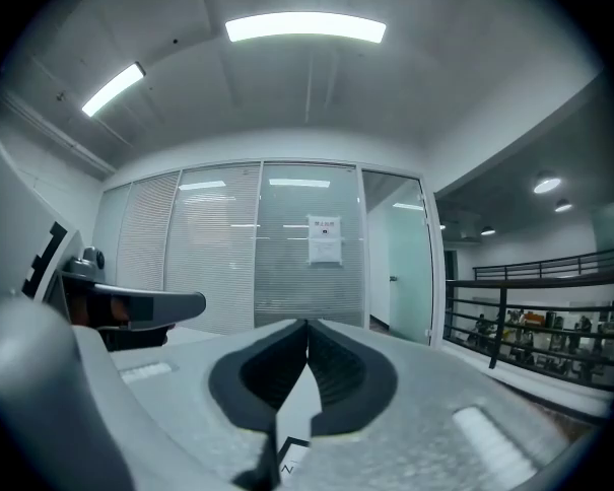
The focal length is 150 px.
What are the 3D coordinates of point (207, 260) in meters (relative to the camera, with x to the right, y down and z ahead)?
(-1.046, 0.157, 1.451)

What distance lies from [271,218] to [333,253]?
72.9cm

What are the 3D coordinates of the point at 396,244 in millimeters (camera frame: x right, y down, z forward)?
(1487, -6, 2365)

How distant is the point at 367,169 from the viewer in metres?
1.732

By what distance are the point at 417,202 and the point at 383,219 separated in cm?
78.7

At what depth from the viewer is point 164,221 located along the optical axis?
1.476 meters

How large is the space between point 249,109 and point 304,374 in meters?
2.946

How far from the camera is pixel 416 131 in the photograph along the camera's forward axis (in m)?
1.872

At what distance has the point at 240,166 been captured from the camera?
1.630 m

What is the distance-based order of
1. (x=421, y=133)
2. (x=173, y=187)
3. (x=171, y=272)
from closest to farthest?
(x=171, y=272) < (x=173, y=187) < (x=421, y=133)

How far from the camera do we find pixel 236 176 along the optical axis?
160.9cm

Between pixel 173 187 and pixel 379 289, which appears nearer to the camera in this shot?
pixel 173 187

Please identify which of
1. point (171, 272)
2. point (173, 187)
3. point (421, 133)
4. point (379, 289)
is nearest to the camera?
point (171, 272)

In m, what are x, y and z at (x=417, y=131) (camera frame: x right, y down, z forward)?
(1.817, -1.862, 1.848)

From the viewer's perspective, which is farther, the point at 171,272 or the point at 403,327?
the point at 403,327

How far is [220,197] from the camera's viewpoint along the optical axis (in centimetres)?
156.0

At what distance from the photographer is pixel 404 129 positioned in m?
1.875

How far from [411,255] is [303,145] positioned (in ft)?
6.974

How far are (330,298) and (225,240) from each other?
4.011 ft

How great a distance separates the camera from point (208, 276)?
1.426 meters

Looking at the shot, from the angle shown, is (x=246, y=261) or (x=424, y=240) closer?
(x=246, y=261)

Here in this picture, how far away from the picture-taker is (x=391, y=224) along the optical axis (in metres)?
2.467

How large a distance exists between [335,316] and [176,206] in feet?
7.310
